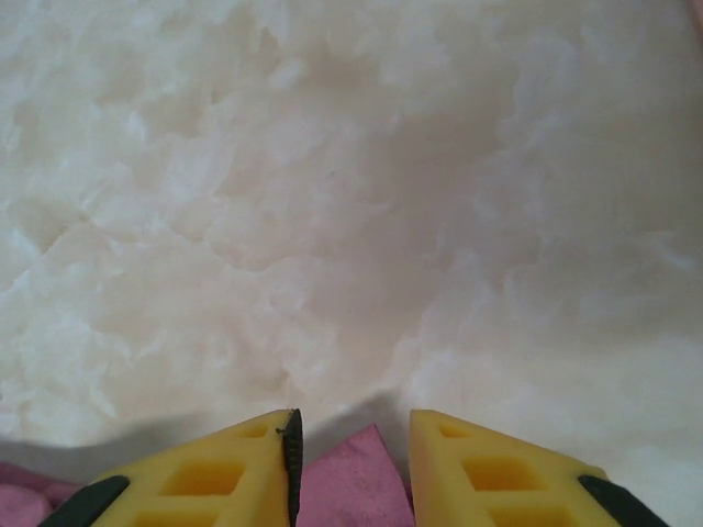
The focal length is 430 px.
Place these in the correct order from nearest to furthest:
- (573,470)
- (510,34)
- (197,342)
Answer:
(573,470) → (510,34) → (197,342)

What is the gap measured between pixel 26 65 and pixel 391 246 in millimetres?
229

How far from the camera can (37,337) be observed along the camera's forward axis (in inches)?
8.23

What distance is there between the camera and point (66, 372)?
0.661 ft

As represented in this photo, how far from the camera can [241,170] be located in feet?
0.615

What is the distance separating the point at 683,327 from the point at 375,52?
14.9 cm

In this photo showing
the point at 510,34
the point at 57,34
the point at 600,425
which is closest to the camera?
the point at 600,425

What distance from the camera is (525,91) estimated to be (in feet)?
0.516

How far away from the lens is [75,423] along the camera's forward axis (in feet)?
0.644

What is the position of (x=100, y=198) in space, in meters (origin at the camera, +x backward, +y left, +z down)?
(-0.208, 0.122, -0.034)

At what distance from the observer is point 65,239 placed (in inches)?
8.32

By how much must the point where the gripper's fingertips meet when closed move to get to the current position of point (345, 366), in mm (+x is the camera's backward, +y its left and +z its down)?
(-71, 3, 2)

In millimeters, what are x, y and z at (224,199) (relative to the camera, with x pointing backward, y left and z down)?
(-188, 55, -30)

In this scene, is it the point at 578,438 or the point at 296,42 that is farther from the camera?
the point at 296,42

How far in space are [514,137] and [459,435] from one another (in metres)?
0.117

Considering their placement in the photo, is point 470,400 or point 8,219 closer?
point 470,400

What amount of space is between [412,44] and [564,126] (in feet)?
0.222

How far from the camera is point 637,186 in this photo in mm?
143

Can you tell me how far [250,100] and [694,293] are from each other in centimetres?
18.2

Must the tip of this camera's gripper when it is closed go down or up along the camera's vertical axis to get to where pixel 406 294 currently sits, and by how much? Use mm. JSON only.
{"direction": "up", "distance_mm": 25}

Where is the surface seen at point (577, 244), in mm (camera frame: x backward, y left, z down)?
(-146, -77, -8)

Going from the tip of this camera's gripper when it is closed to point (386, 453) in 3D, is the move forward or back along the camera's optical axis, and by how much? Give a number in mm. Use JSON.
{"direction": "forward", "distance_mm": 58}

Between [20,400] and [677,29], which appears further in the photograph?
[20,400]

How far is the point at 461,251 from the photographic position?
0.157 metres

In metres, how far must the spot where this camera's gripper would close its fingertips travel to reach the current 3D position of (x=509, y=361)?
0.077

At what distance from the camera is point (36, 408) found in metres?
0.204

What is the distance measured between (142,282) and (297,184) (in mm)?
85
